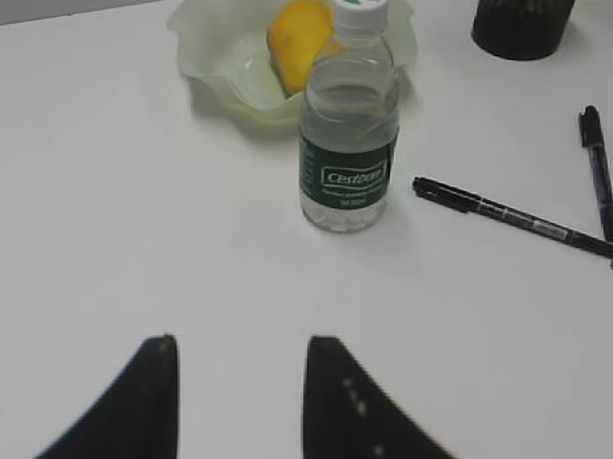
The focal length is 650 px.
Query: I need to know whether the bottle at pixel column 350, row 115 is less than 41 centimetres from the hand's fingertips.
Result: Yes.
